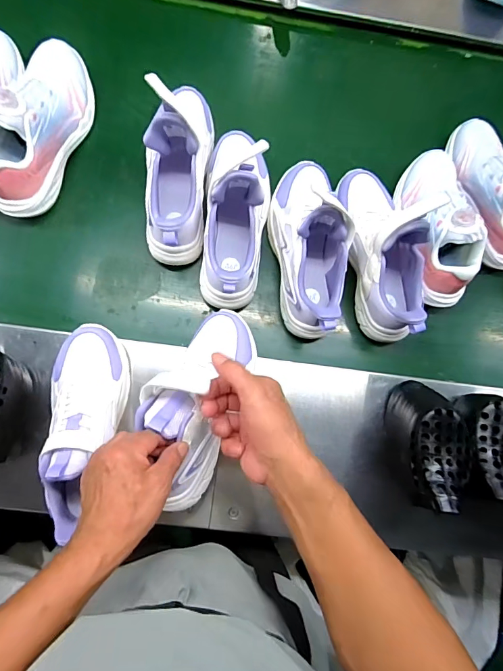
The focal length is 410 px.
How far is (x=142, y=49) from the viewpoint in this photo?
62.4 cm

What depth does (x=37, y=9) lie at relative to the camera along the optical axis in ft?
2.065

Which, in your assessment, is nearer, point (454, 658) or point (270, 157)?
point (454, 658)

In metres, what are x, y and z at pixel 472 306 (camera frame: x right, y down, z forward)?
(0.339, -0.044, 0.624)

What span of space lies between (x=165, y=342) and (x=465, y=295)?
17.74 inches

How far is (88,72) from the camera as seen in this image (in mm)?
606

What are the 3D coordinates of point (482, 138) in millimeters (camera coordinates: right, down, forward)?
(343, -293, 606)

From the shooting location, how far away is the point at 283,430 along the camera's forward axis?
0.350 metres

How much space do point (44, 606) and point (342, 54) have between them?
32.15 inches

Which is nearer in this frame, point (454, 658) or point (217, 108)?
point (454, 658)

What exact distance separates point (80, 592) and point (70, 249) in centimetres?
45.4

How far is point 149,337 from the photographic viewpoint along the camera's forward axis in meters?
0.597

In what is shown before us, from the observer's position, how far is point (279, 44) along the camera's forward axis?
65.7 cm

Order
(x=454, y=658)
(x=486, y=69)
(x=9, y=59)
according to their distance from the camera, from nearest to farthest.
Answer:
(x=454, y=658), (x=9, y=59), (x=486, y=69)

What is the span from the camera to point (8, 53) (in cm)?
57.4

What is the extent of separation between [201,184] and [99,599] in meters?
0.500

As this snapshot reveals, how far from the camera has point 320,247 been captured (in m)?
0.605

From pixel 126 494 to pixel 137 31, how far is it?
0.665 m

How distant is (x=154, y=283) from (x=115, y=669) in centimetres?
45.0

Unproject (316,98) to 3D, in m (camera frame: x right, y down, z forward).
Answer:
(0.102, -0.374, 0.643)

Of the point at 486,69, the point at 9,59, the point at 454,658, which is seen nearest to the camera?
the point at 454,658

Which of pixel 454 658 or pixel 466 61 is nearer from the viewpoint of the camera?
pixel 454 658

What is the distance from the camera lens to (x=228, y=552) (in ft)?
1.653
